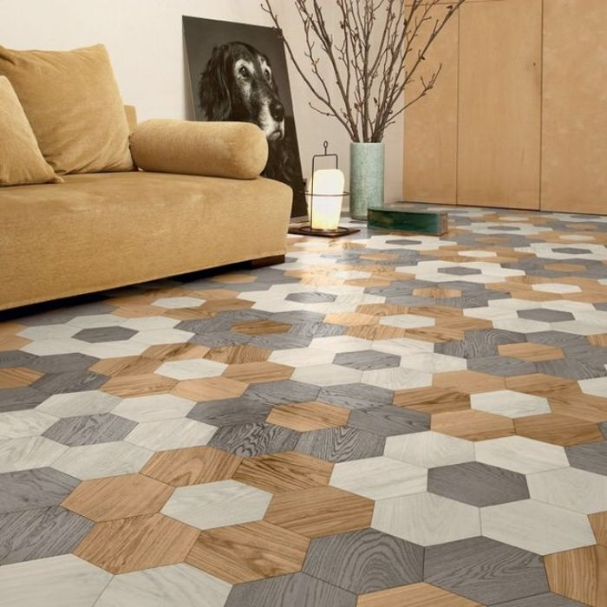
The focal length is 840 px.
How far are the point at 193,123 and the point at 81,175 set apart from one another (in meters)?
0.53

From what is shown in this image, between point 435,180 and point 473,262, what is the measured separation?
2.44 m

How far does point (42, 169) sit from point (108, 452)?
1.70 meters

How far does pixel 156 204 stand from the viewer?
117 inches

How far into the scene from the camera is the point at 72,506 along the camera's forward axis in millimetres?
1386

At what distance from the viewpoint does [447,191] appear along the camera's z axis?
5.91 metres

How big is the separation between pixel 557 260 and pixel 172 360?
2046 millimetres

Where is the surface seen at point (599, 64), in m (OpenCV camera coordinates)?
(1.79, -1.44, 5.09)

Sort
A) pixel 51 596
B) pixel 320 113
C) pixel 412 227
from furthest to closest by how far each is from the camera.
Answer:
pixel 320 113, pixel 412 227, pixel 51 596

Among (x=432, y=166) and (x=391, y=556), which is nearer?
(x=391, y=556)

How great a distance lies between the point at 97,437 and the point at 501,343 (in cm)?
117

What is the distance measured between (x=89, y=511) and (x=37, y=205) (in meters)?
1.48

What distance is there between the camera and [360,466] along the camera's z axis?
1537 mm

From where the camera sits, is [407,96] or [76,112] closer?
[76,112]

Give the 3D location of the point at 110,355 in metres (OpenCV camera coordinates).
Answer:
(-0.52, 0.14, 2.27)

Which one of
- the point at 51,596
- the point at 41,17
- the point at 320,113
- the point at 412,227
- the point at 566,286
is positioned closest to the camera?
the point at 51,596

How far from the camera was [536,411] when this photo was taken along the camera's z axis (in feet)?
5.93

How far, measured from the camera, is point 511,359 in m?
2.19

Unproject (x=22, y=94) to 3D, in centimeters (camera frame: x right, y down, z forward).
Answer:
(-107, -79, 321)

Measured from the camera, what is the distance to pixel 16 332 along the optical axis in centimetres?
253

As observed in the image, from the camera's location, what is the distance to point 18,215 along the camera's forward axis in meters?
2.54

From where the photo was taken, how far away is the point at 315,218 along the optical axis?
4418 mm

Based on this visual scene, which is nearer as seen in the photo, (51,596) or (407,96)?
(51,596)
